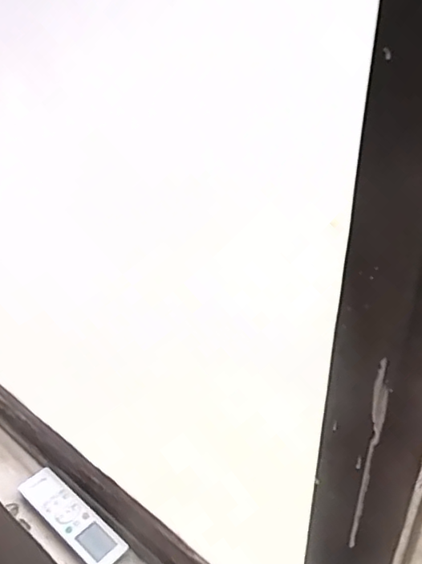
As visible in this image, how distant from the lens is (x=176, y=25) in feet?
1.697

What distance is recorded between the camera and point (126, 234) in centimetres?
154.3

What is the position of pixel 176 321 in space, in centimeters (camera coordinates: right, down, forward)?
(-11.2, 13.4, 181.8)

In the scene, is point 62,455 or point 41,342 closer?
point 62,455

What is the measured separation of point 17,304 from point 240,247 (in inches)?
26.06

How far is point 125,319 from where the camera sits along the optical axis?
1.699 m

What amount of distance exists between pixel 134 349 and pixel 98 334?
12.1cm

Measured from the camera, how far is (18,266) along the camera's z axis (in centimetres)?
144.6

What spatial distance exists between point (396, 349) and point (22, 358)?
1.464 metres

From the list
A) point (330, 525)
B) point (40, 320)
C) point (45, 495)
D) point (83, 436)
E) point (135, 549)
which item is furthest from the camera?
point (83, 436)

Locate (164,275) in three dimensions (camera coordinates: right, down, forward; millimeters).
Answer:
(-137, -19, 1637)

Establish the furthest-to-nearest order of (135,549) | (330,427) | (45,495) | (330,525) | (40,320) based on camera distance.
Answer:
1. (40,320)
2. (45,495)
3. (135,549)
4. (330,525)
5. (330,427)

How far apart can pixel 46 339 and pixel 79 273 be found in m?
0.213

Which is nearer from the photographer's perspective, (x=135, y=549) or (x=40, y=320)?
(x=135, y=549)

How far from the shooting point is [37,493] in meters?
0.773

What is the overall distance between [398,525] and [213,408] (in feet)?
4.188

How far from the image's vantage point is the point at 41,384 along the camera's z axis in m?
1.638

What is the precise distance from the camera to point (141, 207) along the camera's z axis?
1369mm

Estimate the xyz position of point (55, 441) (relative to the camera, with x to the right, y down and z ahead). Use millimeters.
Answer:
(-223, 230, 789)

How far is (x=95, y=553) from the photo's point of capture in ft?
2.266

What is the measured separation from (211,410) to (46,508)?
0.886 metres

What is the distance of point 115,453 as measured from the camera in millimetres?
1811

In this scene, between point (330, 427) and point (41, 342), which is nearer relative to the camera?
point (330, 427)
